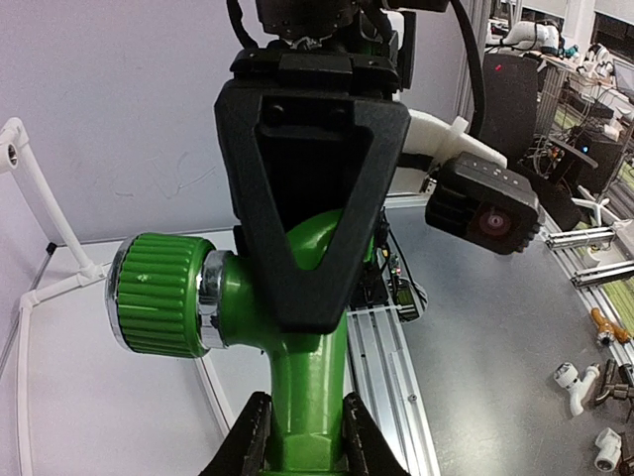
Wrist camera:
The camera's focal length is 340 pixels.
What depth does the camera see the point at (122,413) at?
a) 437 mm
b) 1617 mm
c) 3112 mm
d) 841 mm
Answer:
a)
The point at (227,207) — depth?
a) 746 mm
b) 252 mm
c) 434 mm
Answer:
a)
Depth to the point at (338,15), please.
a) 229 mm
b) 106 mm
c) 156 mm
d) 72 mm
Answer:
c)
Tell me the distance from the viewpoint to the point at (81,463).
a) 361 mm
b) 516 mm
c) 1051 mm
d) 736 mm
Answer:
a)
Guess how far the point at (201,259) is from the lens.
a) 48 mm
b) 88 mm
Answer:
b)
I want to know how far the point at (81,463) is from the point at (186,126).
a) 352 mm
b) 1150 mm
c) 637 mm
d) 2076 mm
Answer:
c)
